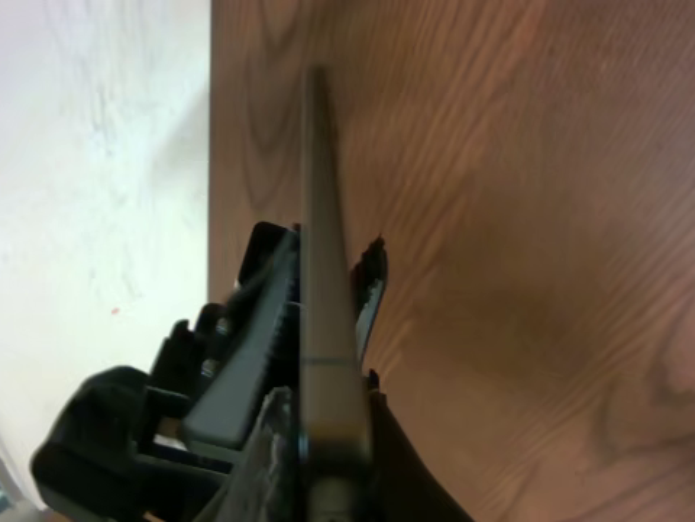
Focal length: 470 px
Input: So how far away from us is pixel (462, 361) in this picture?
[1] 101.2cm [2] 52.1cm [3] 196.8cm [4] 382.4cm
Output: [2] 52.1cm
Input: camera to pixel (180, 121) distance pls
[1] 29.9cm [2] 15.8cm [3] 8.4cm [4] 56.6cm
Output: [4] 56.6cm
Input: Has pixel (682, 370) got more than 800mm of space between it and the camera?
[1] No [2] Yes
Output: [1] No
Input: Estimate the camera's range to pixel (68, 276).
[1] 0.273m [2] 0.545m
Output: [2] 0.545m
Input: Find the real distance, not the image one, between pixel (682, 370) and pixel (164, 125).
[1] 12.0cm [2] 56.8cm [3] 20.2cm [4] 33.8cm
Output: [2] 56.8cm
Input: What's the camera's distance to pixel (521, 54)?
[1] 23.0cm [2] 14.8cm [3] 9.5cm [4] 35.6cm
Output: [4] 35.6cm
